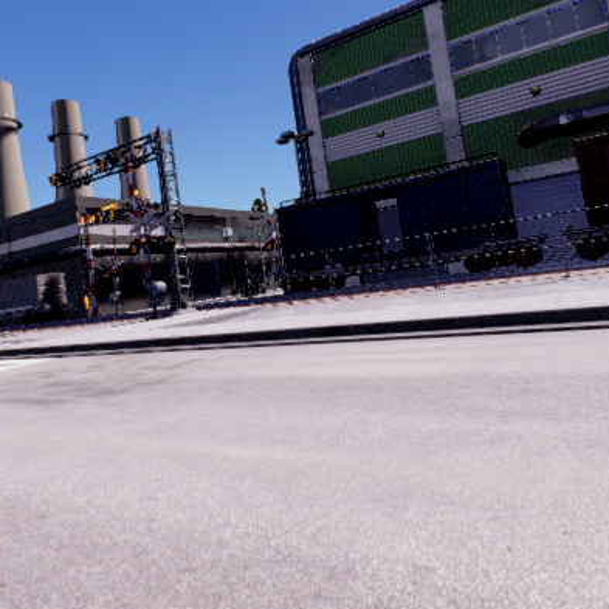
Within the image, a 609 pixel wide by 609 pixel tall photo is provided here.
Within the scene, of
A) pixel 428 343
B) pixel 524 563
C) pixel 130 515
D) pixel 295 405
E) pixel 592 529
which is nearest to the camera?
pixel 524 563

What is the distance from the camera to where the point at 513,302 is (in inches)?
390

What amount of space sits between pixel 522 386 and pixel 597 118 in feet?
74.7

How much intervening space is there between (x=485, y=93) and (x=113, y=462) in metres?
27.5

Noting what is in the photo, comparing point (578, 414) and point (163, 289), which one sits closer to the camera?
point (578, 414)

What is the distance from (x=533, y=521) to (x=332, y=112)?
3023 cm

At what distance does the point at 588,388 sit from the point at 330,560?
10.7 ft

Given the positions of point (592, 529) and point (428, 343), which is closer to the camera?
point (592, 529)

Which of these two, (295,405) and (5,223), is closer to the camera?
(295,405)

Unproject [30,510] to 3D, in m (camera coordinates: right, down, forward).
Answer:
(-1.80, 1.33, 3.26)

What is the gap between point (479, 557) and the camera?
231 centimetres

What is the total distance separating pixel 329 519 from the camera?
275cm

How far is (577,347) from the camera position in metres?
6.38

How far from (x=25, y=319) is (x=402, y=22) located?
35428 mm

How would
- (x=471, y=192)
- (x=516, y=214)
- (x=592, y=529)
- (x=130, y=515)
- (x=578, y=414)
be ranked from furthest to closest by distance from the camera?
(x=516, y=214) → (x=471, y=192) → (x=578, y=414) → (x=130, y=515) → (x=592, y=529)

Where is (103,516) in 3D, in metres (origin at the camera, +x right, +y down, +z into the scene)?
(-1.23, 1.26, 3.06)

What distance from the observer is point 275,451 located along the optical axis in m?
3.88

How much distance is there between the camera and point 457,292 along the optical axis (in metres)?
17.5

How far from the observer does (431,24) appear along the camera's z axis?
26415mm

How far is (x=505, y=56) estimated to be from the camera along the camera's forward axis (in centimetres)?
2524

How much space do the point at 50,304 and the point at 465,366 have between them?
1568 inches

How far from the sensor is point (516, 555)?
7.53 ft

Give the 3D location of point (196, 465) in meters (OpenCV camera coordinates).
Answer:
(-0.82, 1.17, 3.76)
